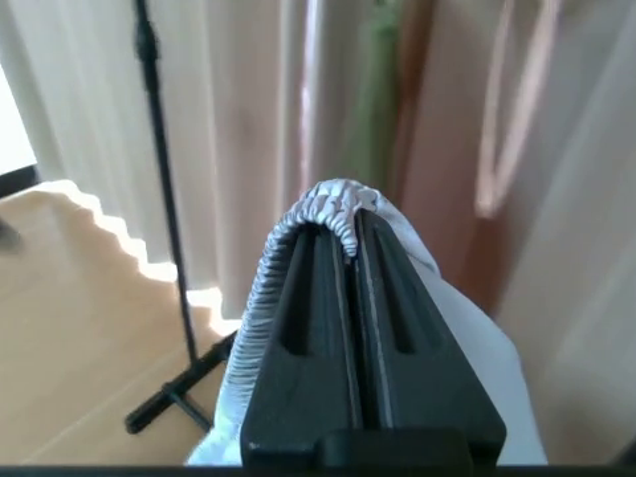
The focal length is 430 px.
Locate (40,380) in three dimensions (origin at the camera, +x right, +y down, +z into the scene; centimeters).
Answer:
(-70.9, 36.4, 107.0)

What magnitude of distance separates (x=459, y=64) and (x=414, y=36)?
65 millimetres

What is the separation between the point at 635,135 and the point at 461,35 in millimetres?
216

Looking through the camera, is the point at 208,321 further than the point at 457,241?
Yes

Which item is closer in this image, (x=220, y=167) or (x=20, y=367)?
(x=220, y=167)

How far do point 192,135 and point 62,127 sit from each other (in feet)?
1.828

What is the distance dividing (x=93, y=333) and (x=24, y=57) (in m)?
0.749

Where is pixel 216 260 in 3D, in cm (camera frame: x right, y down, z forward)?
(-25.5, 5.6, 107.5)

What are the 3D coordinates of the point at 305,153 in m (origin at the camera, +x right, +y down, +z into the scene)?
(-0.020, -0.138, 0.694)

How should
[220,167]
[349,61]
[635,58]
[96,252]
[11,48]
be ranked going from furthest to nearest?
1. [96,252]
2. [11,48]
3. [220,167]
4. [349,61]
5. [635,58]

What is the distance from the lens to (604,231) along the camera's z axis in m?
0.513

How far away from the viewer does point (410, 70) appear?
55.0 centimetres

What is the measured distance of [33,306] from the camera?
4.121 ft

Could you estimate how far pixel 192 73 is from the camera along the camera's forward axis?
2.577 ft

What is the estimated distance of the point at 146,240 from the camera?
1.190 m

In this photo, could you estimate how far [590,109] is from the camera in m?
0.461

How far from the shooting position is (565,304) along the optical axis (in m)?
0.590

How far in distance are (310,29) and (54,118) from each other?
0.927m

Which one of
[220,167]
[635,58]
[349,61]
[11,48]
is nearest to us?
[635,58]

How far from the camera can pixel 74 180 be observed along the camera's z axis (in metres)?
1.315

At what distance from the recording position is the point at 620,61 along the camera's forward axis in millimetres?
425

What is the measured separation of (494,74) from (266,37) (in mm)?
318

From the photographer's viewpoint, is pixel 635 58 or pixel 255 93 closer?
pixel 635 58
